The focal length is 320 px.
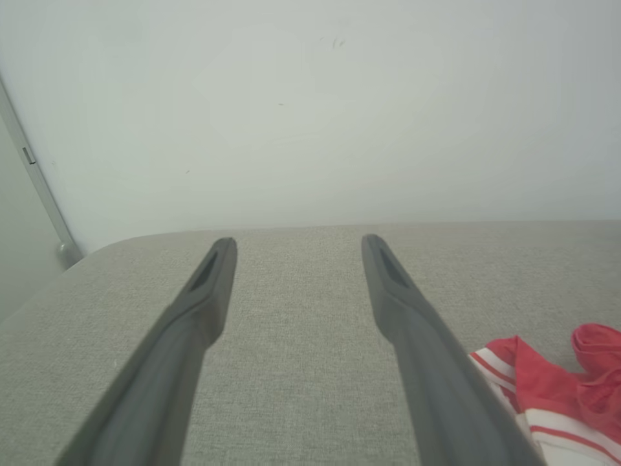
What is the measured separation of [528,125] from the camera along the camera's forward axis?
1.799ft

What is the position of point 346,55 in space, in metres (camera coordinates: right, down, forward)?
(0.062, -0.306, 0.529)

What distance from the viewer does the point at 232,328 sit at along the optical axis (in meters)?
0.294

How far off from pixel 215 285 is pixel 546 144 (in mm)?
687

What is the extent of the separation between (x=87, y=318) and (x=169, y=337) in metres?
0.337

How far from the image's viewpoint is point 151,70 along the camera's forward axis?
57.3 cm

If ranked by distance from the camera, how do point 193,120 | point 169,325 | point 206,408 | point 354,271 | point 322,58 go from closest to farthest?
1. point 169,325
2. point 206,408
3. point 354,271
4. point 322,58
5. point 193,120

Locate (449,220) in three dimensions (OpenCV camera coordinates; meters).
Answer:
(0.288, -0.027, 0.647)

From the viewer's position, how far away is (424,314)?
2.89 inches

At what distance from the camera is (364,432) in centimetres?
20.6

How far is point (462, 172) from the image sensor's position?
1.968 feet

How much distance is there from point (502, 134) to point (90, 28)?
30.66 inches

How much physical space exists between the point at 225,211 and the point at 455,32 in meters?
0.548

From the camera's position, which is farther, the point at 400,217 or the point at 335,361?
the point at 400,217

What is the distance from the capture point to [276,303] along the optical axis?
1.047 feet

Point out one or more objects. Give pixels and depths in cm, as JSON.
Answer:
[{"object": "grey vertical strip", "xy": [11, 129], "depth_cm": 63.2}, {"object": "garment", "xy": [612, 395], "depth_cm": 15.8}]

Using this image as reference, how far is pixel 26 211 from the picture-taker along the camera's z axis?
0.673 metres
